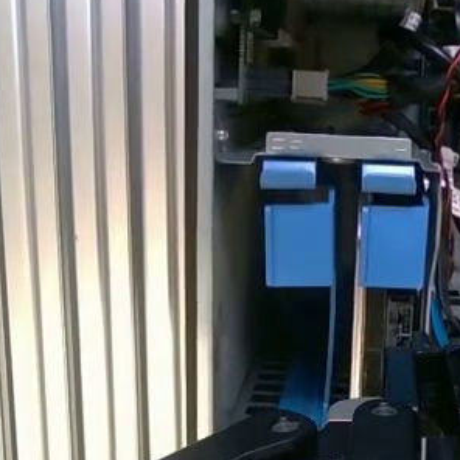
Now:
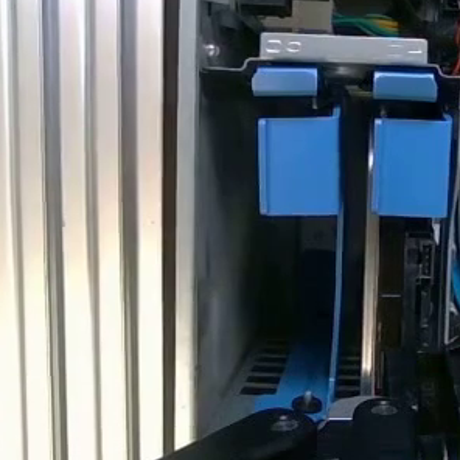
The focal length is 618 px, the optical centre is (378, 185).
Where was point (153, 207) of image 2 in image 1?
[158, 225]
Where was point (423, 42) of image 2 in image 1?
[407, 139]
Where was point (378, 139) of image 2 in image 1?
[365, 223]
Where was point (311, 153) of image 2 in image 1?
[309, 234]
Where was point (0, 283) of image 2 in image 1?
[18, 293]
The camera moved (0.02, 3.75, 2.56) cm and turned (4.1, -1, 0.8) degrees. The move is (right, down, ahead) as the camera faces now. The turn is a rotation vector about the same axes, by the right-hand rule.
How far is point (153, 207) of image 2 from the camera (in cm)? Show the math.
Match in image 1: (158, 225)
Lens distortion: small
With the camera's turn undone = (158, 225) rotated by (-4.1, 1, -0.8) degrees = (169, 272)
Shift in y = 272 - 207 = 65 px
Pixels from centre = 272 - 185 = 87 px
Depth = (focal length * move down - pixels from centre * move ahead) / shift = (618 * 3.75 - 87 * 2.56) / 65 = (2317.5 - 222.72) / 65 = 2094.78 / 65 = 32.2 cm
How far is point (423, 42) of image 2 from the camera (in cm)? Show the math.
Match in image 1: (407, 139)
Lens distortion: small
With the camera's turn undone = (407, 139) rotated by (-4.1, 1, -0.8) degrees = (417, 183)
Shift in y = 183 - 42 = 141 px
Pixels from centre = 183 - 185 = -2 px
Depth = (focal length * move down - pixels from centre * move ahead) / shift = (618 * 3.75 - (-2) * 2.56) / 141 = (2317.5 - (-5.12)) / 141 = 2322.62 / 141 = 16.5 cm
